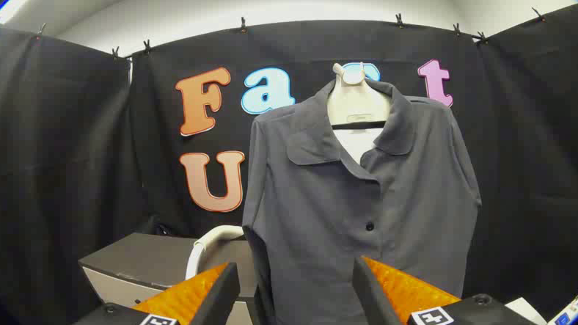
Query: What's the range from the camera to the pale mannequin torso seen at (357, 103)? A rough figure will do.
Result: 43 centimetres.
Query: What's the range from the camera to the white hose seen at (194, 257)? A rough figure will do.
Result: 50 centimetres.
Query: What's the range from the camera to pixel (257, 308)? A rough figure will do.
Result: 41 centimetres.
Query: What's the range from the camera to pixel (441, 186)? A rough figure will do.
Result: 39 centimetres.
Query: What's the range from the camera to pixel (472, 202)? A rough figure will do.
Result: 36 centimetres.
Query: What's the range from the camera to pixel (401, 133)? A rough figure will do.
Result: 40 centimetres.
